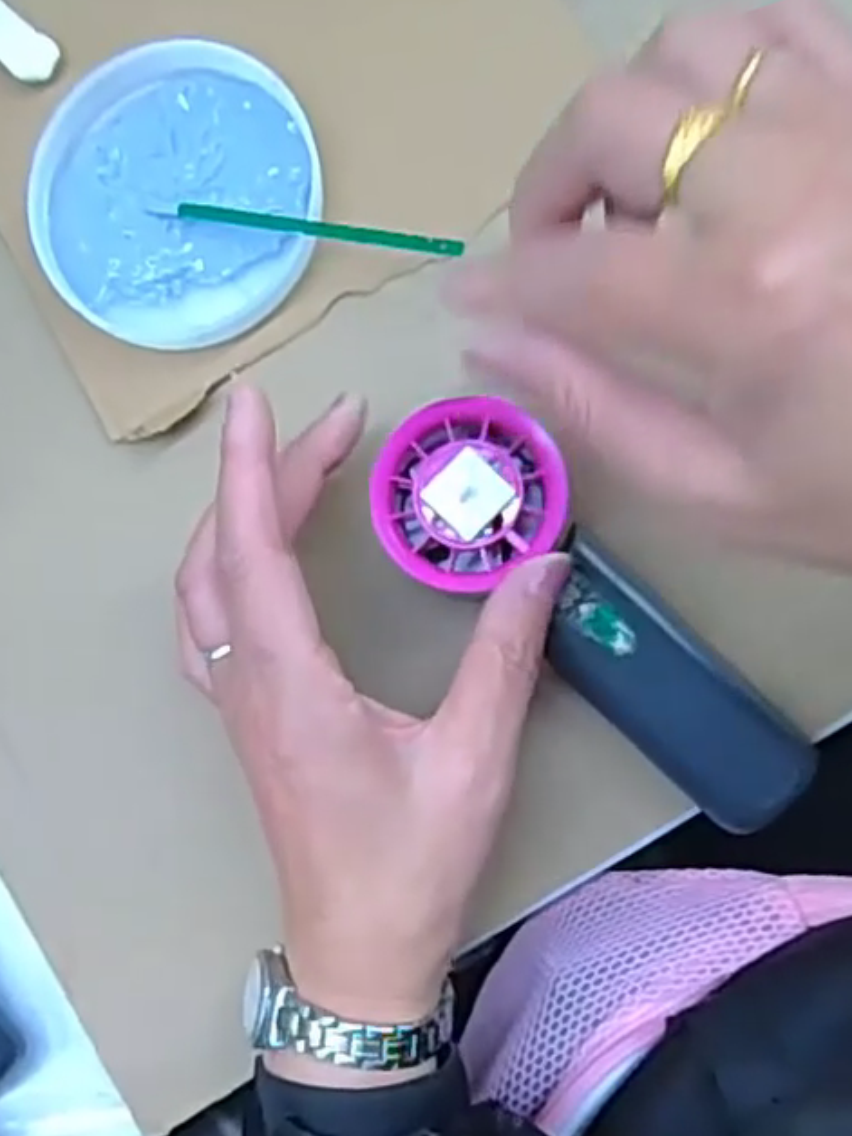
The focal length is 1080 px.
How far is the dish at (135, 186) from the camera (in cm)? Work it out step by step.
Edges: (175, 39), (175, 352)
Physical span ~ 10.9 cm
Span in pixels = 352 - 39 = 313 px
Depth = focal length * physical span / span in pixels = 1080 * 10.9 / 313 = 37.6 cm
